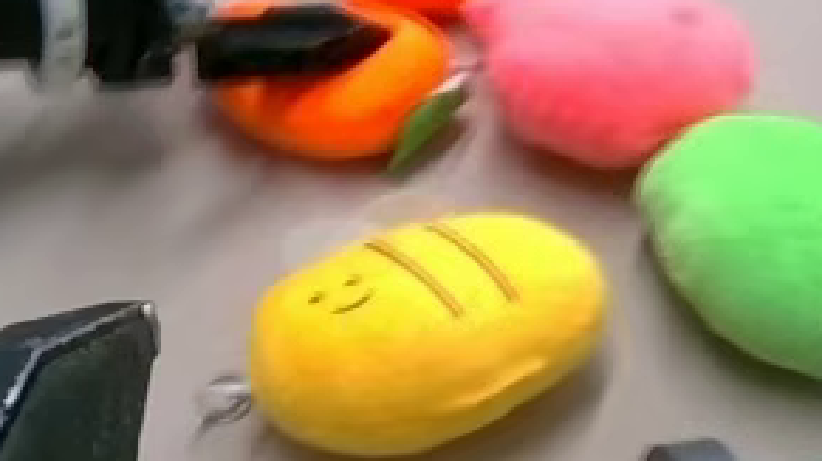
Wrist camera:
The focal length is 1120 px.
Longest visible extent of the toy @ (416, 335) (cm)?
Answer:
10.4 cm
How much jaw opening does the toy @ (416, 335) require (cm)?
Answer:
6.1 cm
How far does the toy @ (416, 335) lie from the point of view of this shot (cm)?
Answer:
29.0 cm
